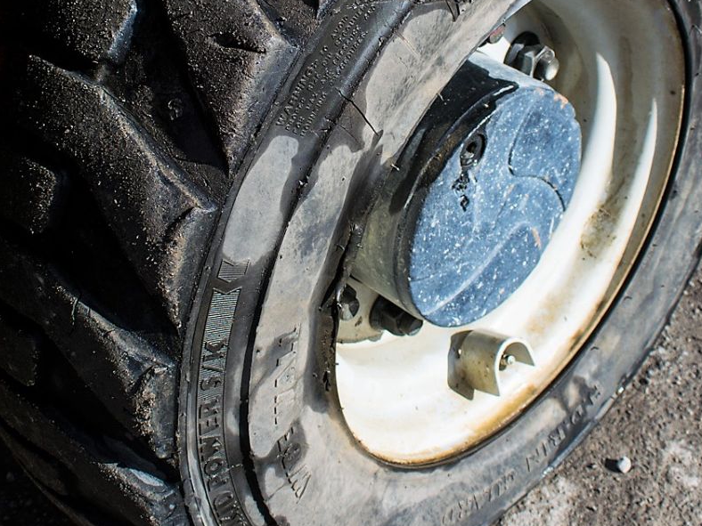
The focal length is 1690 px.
Next, the distance between the spot at (48,163) and the dark grey hub cover at (474,195). I need it in millimetres. Answer in a sentence.
I get 393 mm.
Distance of the tire sidewall from the lens (millimetres)? Tell me briefly.
1221 mm or so.
Can you estimate how far the white steel wheel rim at (582,245) is from the spot at (265,23) (millimetres)? Tell me briefly.
About 657 mm, straight-line.
distance from the black rubber tire at (262,86) to the tire sidewall at (351,129) (millimetres)? Answer in a sentence.
They're about 97 mm apart.
Using depth, how far is the spot at (93,357) from the spot at (327,105) (millimetres)? Tell me briefly.
Approximately 245 mm.
checking depth order, the white steel wheel rim or the black rubber tire nearer the camera? Answer in a sentence.
That's the black rubber tire.
How far away from the viewer does the dark grey hub cover sit (millimetres)? Tell me briefly.
Roughly 1420 mm.
Depth of the spot at (327,105) from the viewer (millimetres)? Tell me briefly.
Somewhere near 1194 mm.
